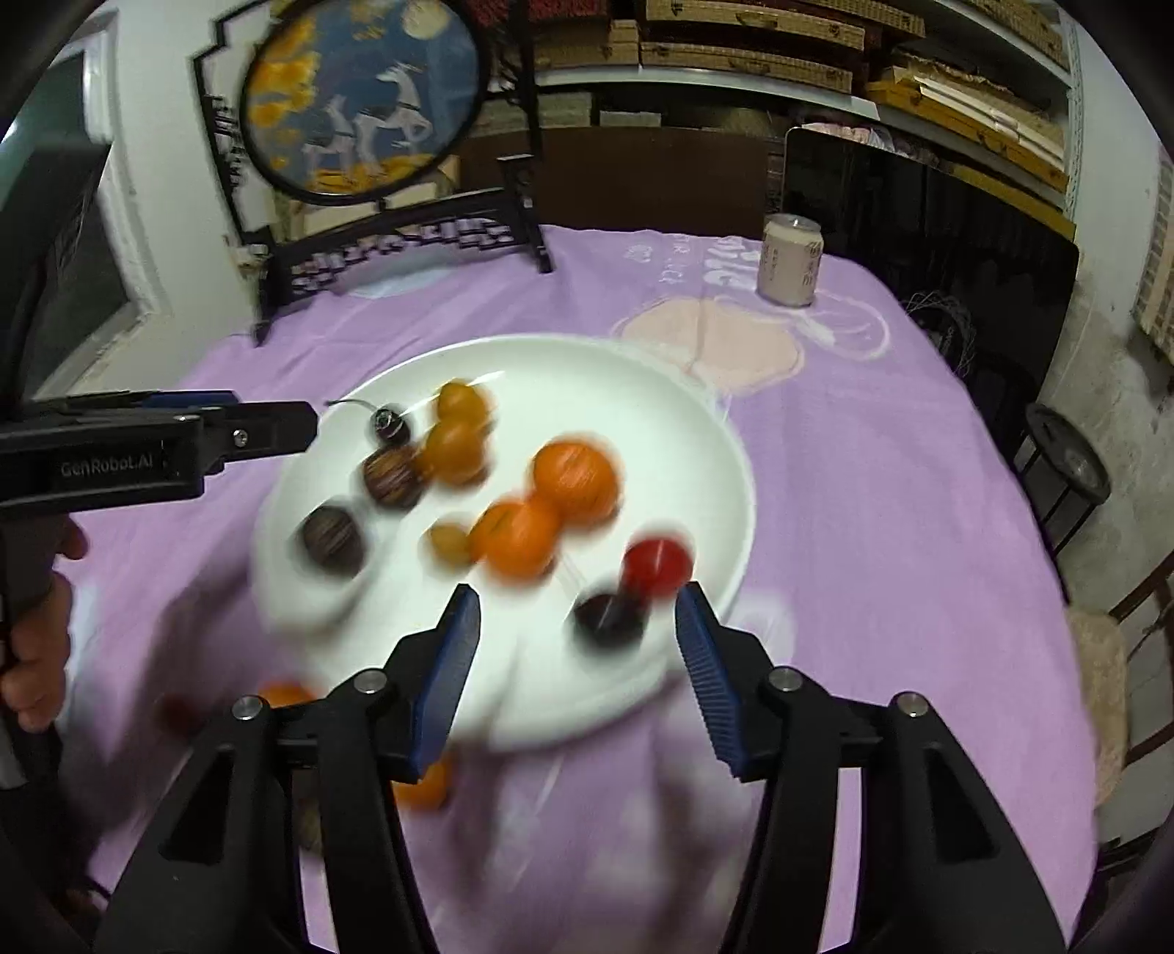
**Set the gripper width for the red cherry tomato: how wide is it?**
Roughly 2.9 centimeters

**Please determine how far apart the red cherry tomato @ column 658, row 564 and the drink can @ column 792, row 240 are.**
Roughly 36.5 centimeters

